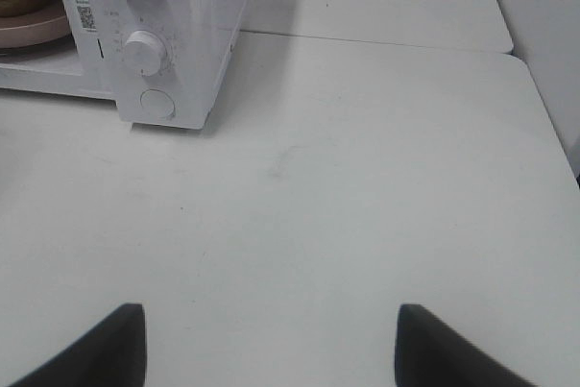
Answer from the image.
Operator: Along the approach axis, how far is the round button at pixel column 157, row 102 ahead of the jaws? (Unit: cm)
Robot: Approx. 41.1 cm
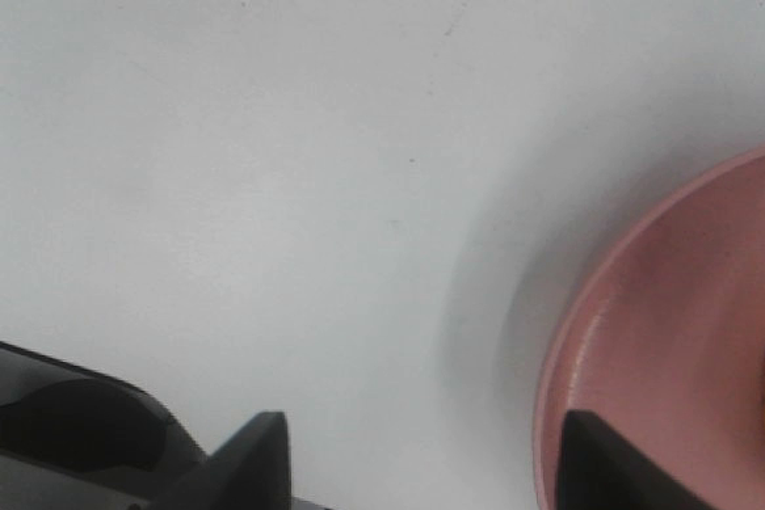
Operator: Along the approach axis, how far is the pink plate at pixel column 656, row 329 ahead of the jaws? (Unit: cm)
Robot: Approx. 12.8 cm
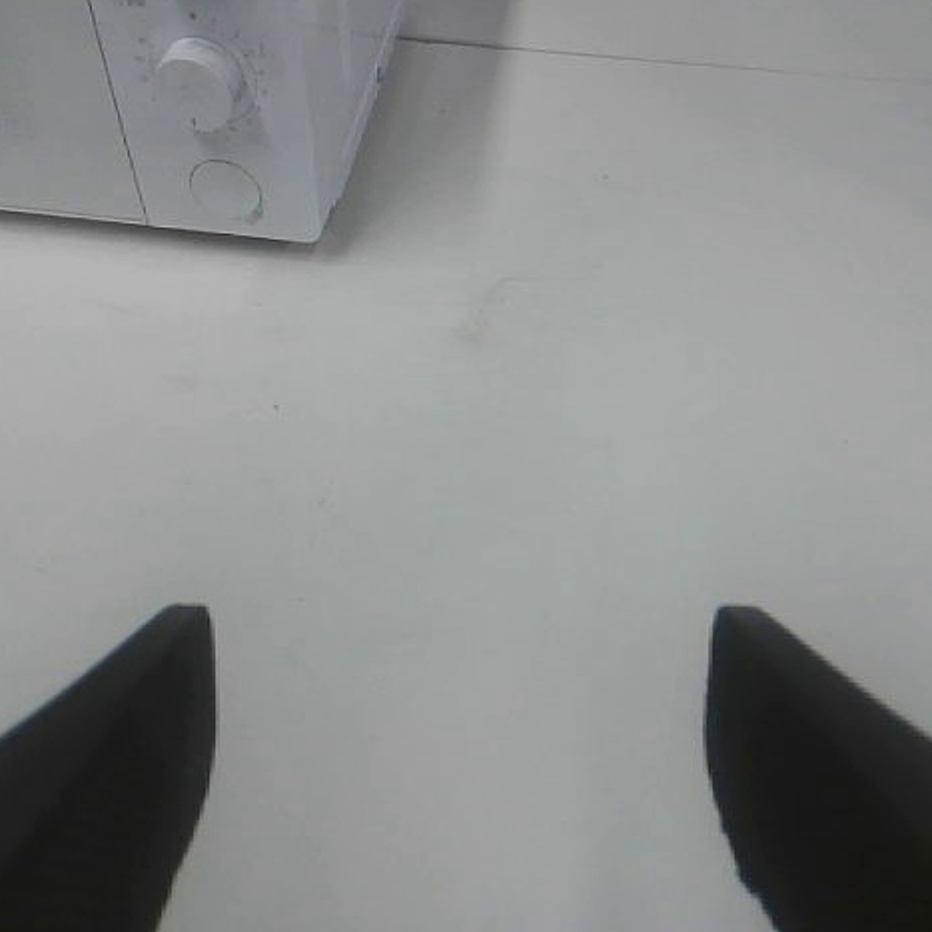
Operator: Along the approach axis, how far is the microwave at pixel column 84, row 94 ahead of the jaws? (Unit: cm)
Robot: Approx. 39.9 cm
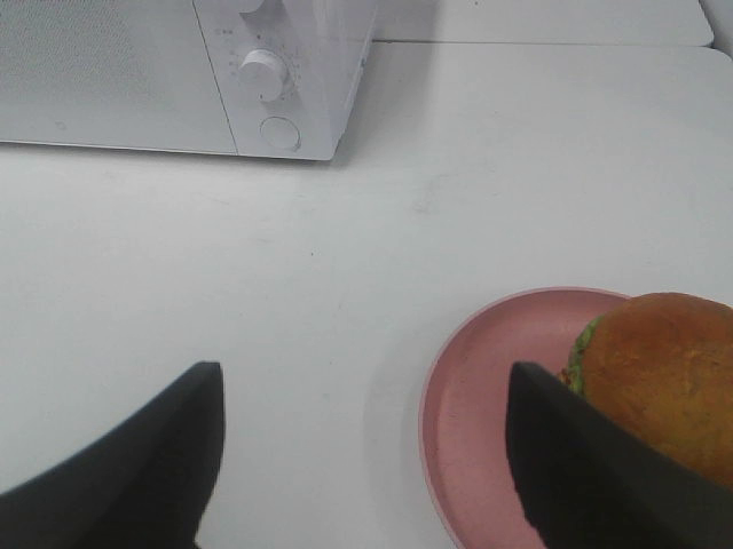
Operator: Along the approach axis, how far is the burger at pixel column 664, row 378 ahead of the jaws? (Unit: cm)
Robot: Approx. 13.4 cm
